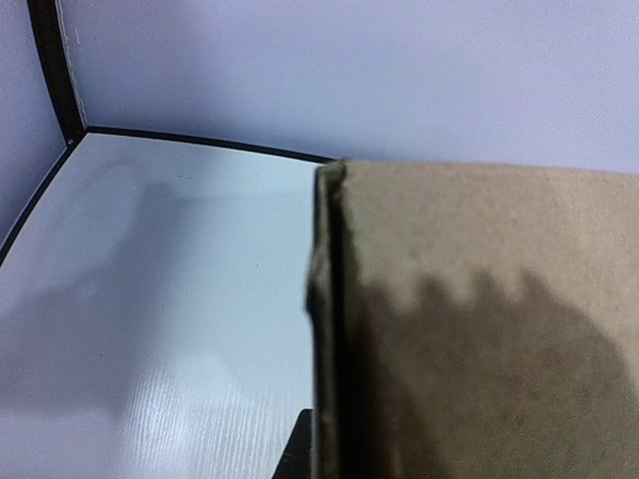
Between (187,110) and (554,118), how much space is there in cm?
55.8

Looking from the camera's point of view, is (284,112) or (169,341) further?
(284,112)

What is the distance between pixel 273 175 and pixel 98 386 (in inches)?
13.07

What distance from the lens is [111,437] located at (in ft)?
0.770

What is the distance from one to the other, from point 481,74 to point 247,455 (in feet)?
1.674

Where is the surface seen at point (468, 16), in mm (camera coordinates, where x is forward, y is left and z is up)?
(320, -189, 269)

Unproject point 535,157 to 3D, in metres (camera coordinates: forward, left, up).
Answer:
(0.468, -0.369, 0.138)

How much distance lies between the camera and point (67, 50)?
0.369 metres

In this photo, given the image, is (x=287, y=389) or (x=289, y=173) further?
(x=289, y=173)

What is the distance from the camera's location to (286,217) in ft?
1.361

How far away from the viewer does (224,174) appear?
0.440 m

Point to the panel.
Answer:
[479, 319]

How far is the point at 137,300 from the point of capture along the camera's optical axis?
1.042 ft

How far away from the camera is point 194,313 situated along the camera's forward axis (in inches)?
12.71

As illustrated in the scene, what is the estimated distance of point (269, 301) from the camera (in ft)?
1.133

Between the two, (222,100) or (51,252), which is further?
(222,100)

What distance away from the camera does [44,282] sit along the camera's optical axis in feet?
0.993

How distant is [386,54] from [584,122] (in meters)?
0.340
